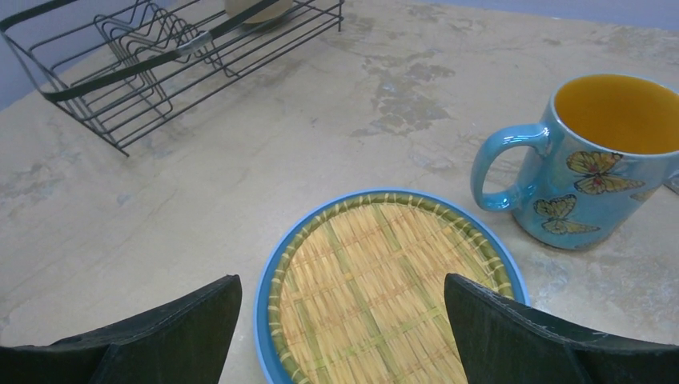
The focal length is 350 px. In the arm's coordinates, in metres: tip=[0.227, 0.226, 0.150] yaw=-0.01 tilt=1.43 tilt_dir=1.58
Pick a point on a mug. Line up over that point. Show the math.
Mug: at (609, 115)
Where the gripper would land: (364, 360)
Gap right in the picture: about 0.199 m
Gap up in the picture: about 0.145 m
Picture right, in the arm's axes = (cos(yaw), sin(yaw)) = (cos(-0.01), sin(-0.01)) = (1.000, -0.010)
Picture up, in the arm's axes = (-sin(yaw), cos(yaw)) = (0.010, 1.000)
Move = gap right * picture right + gap up * picture up = 0.199 * (1.000, -0.010) + 0.145 * (0.010, 1.000) = (0.200, 0.143) m
New position = tip + move = (0.227, 0.226) + (0.200, 0.143) = (0.427, 0.369) m
Length of the move = sqrt(0.200^2 + 0.143^2) = 0.246 m
Lined up before the move (within 0.02 m)? 0.246 >= 0.02, so no
